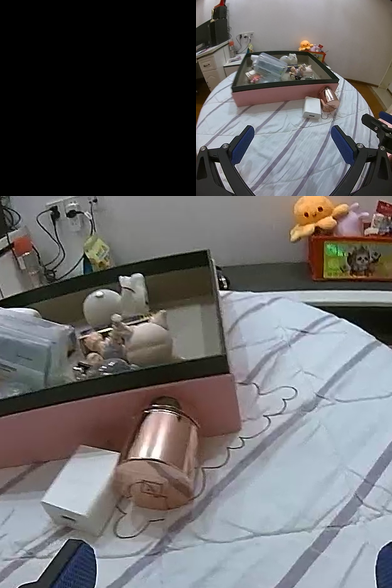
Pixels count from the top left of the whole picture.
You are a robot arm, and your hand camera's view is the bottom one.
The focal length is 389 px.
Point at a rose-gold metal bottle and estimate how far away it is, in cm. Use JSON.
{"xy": [162, 455], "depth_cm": 20.5}
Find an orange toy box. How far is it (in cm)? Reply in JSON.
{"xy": [357, 257], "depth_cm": 110.4}
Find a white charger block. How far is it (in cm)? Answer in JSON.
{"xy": [84, 489], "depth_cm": 21.4}
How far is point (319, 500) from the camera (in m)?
0.210
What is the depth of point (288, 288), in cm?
115.2
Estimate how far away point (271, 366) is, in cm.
30.5
